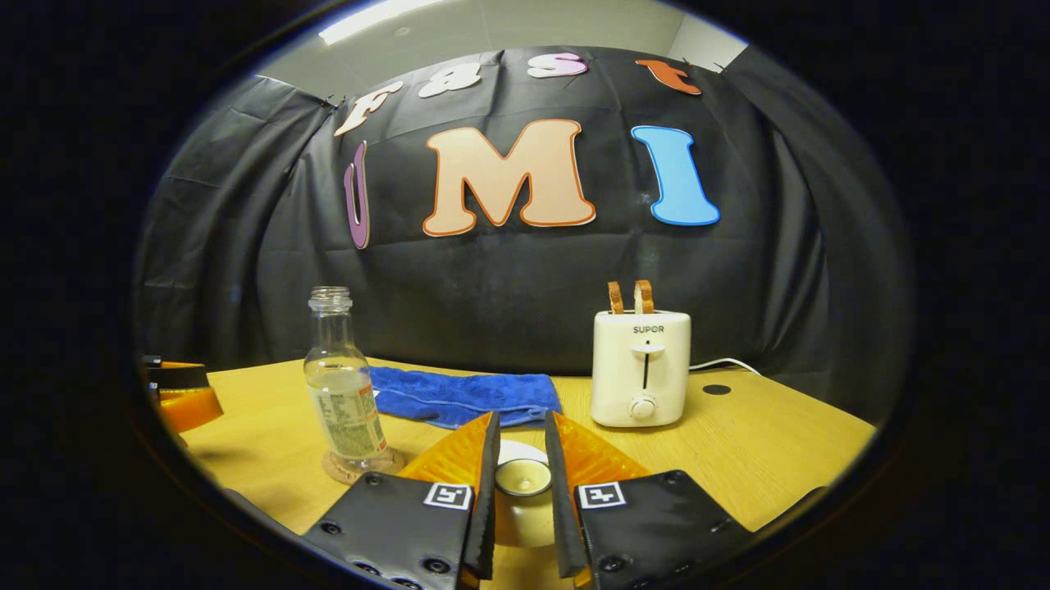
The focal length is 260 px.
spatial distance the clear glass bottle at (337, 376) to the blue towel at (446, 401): 21.9 centimeters
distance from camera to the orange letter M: 51.2 centimeters
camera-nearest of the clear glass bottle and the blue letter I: the clear glass bottle
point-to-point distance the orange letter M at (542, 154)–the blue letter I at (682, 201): 33.8 centimeters
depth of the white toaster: 28.9 centimeters
